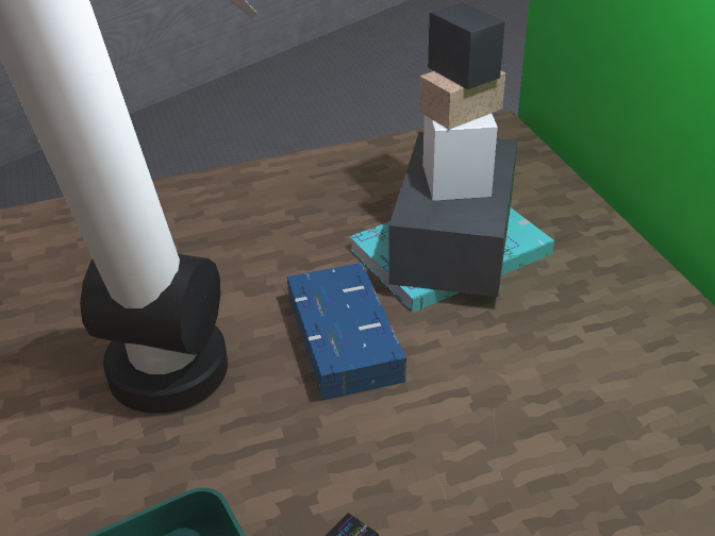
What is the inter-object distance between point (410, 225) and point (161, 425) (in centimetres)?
36.1

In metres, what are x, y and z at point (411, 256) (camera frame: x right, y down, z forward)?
(0.065, -0.013, 1.050)

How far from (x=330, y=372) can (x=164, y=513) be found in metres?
0.230

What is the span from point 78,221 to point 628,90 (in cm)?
75.5

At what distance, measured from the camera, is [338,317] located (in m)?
1.013

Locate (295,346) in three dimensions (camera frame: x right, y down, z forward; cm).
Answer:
(-7.4, 9.3, 103.3)

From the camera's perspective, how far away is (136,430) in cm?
93.6

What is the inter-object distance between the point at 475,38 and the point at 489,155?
148 millimetres

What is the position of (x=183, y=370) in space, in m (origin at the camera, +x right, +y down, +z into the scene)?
(-0.190, 0.112, 0.956)

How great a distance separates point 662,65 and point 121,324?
0.730 m

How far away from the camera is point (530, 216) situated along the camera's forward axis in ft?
4.046

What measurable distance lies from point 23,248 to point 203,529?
1.822 ft

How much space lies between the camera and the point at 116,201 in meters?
0.776

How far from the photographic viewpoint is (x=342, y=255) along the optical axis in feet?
3.840

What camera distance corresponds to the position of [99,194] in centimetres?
76.5

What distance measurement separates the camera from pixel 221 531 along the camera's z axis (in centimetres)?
82.9

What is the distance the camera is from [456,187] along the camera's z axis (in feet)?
3.468

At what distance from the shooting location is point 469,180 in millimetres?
1052
